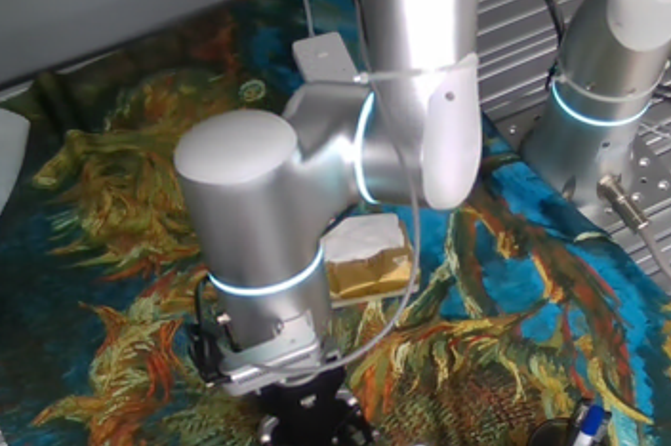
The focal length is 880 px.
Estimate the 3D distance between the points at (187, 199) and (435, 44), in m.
0.226
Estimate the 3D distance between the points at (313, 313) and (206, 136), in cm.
19.2
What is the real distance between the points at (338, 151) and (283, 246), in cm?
9.1
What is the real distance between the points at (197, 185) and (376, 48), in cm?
18.1
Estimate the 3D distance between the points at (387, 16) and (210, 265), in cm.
24.2
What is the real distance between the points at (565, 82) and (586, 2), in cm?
10.7
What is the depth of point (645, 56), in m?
0.984
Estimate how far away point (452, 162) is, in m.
0.706
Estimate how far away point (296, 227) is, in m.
0.702
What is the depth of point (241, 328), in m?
0.755
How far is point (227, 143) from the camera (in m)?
0.631
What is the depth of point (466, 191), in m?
0.742
